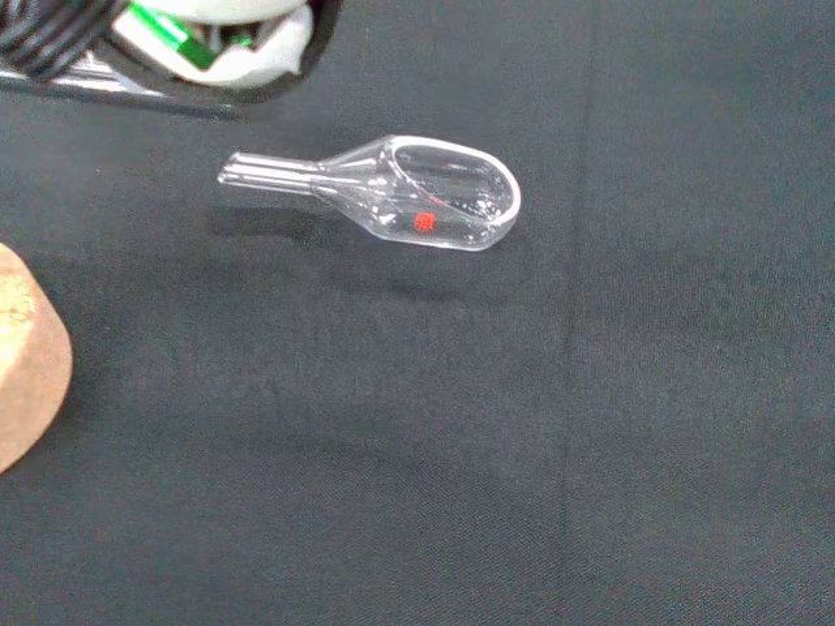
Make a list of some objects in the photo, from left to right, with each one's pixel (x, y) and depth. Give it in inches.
1. round cork stand: [35, 354], 8.9 in
2. clear glass funnel: [420, 191], 10.8 in

